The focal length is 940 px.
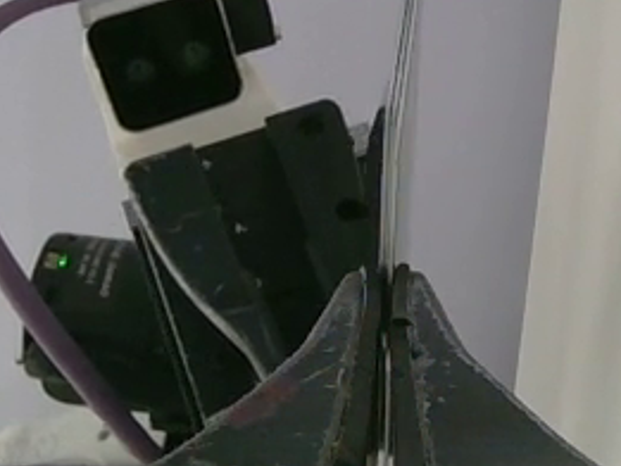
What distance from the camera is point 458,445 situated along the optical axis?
0.265 ft

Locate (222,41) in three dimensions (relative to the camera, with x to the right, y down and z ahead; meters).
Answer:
(-0.026, -0.059, 0.286)

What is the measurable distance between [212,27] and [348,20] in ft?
1.88

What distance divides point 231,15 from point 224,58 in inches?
0.62

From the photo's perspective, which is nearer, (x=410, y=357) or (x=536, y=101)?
(x=410, y=357)

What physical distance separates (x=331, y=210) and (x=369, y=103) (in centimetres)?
61.3

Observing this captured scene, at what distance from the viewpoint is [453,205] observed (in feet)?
2.87

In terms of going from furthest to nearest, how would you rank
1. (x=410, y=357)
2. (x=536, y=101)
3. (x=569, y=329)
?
(x=536, y=101), (x=569, y=329), (x=410, y=357)

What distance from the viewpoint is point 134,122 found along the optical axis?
28.8cm

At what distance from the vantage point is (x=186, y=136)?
0.28 m

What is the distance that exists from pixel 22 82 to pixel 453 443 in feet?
2.75

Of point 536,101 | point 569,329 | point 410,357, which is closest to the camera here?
point 410,357

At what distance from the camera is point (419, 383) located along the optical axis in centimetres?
9.7

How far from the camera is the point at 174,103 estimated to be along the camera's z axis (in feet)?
0.94

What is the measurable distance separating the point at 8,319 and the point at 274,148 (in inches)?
28.08

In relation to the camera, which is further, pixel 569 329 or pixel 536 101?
pixel 536 101

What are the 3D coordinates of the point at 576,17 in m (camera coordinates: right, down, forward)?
(0.205, -0.166, 0.692)

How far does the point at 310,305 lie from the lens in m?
0.24

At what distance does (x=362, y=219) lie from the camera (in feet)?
0.82

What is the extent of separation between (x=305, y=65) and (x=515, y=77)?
0.633ft

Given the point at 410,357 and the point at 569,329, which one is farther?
the point at 569,329

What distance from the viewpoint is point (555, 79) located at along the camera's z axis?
2.482 ft

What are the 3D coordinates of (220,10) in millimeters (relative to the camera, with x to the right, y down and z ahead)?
(-27, -68, 286)
